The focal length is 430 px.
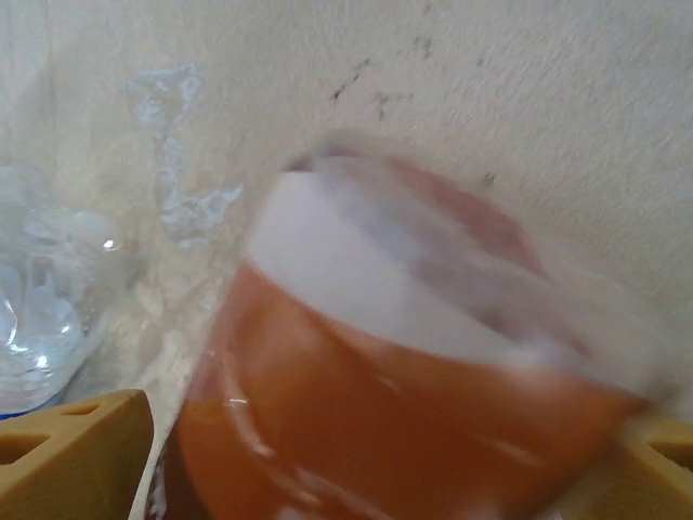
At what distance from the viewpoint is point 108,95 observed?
141 millimetres

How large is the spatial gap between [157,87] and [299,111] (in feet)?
0.171

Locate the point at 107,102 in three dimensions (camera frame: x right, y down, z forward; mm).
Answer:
(-79, -52, 141)

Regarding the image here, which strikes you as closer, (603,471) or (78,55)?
(603,471)

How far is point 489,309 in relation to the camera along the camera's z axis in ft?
0.276

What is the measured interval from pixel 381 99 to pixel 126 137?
0.288ft

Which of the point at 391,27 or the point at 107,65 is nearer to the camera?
the point at 391,27

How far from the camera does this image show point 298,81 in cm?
11.3

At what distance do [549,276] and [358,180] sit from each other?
4.6cm

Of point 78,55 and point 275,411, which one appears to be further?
point 78,55

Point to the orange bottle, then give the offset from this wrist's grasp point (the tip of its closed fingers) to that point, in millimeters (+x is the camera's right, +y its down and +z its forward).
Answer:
[410,347], offset (12, -17, -12)

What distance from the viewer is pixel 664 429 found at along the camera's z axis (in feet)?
0.237

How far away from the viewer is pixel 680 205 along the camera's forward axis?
8.2cm

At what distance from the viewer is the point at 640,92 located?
83mm

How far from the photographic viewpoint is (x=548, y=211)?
0.091 metres

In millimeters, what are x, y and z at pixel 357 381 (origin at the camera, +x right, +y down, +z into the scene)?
(2, 22, 76)

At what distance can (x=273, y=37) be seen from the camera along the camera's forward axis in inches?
4.51

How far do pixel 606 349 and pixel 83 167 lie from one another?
0.539 feet
